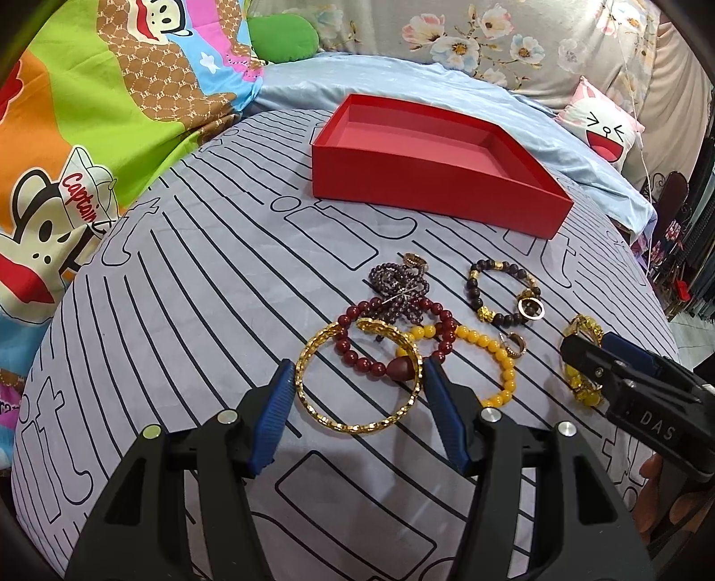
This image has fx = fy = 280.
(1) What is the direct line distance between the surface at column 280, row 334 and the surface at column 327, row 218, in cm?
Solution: 10.4 cm
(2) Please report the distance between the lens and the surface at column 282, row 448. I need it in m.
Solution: 0.109 m
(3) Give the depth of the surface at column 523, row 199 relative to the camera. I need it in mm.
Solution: 200 mm
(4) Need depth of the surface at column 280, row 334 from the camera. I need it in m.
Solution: 0.146 m
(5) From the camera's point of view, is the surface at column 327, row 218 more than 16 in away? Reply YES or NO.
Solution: NO
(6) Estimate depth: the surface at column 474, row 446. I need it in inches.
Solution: 2.5 in
